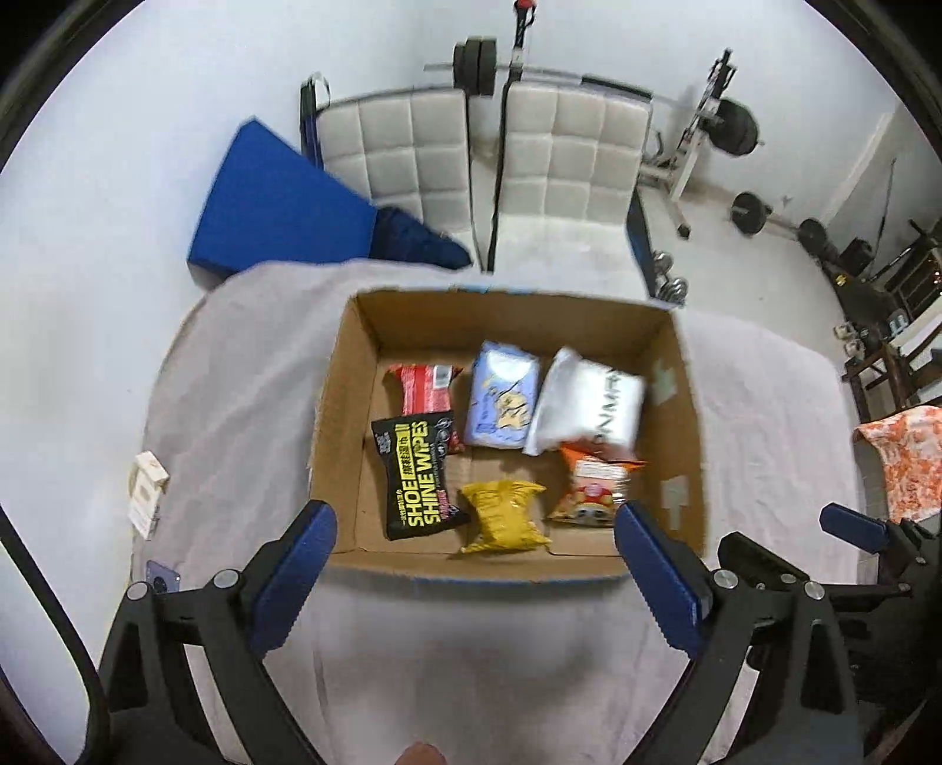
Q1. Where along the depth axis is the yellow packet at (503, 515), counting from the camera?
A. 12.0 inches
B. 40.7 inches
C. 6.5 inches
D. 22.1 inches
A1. A. 12.0 inches

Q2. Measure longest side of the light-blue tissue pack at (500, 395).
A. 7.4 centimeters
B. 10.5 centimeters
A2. B. 10.5 centimeters

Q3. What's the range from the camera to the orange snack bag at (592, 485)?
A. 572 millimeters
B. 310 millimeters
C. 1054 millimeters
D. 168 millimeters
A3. B. 310 millimeters

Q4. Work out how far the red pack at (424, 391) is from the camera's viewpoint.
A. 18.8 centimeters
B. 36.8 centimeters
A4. B. 36.8 centimeters

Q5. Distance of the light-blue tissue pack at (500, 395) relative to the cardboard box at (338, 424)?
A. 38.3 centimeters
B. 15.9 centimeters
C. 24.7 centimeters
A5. B. 15.9 centimeters

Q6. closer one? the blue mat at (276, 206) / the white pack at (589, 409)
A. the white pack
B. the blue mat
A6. A. the white pack

